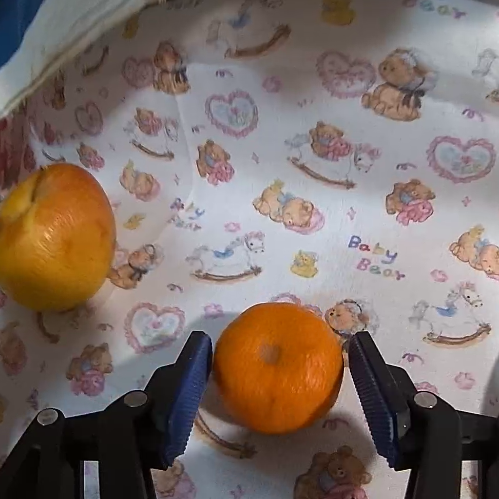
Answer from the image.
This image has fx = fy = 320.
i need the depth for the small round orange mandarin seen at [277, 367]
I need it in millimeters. 97 millimeters.
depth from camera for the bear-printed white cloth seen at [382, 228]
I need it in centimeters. 18.7 centimeters.
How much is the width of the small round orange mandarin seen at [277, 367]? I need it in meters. 0.045 meters.
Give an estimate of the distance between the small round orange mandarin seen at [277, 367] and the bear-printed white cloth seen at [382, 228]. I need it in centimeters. 12.2 centimeters.
